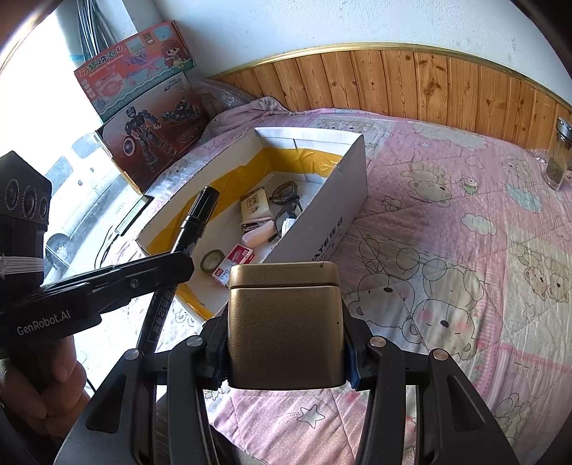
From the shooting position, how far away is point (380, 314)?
9.43 inches

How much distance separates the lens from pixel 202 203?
0.137 m

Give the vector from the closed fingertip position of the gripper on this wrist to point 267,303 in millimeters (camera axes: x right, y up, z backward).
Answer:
(-8, 13, 47)

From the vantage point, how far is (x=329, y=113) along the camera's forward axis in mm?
626

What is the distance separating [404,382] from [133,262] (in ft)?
0.460

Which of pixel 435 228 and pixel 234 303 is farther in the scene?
pixel 435 228

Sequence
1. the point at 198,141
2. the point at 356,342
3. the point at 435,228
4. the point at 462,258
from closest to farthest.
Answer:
the point at 356,342
the point at 462,258
the point at 435,228
the point at 198,141

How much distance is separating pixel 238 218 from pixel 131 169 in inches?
22.11

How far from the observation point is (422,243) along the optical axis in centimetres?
27.4

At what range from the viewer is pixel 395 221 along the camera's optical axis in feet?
1.025

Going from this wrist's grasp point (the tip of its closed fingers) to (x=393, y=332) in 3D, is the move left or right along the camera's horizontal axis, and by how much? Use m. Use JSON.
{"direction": "right", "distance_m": 0.125}

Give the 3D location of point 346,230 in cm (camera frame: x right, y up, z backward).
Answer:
(9.2, 1.8, -32.6)

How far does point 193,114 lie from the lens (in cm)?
77.2

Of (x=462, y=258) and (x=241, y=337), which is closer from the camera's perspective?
(x=241, y=337)

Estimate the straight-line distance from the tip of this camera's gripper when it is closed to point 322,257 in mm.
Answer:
162

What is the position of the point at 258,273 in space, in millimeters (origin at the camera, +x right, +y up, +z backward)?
(-11, -13, -88)

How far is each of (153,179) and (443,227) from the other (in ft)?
2.957

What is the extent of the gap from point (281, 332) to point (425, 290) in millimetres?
242

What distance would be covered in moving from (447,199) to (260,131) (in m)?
0.370

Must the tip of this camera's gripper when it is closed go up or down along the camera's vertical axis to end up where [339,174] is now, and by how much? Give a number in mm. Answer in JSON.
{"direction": "up", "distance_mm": 117}

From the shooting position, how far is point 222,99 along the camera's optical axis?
0.722 m

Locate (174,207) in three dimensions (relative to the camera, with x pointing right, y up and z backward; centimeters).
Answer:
(-18.3, 5.7, -32.6)

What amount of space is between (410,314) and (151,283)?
0.265 metres

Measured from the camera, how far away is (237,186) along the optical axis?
415 mm

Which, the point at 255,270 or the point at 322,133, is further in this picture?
the point at 322,133

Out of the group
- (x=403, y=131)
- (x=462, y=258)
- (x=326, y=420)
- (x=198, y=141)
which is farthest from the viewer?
(x=198, y=141)

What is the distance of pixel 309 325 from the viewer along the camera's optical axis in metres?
0.078
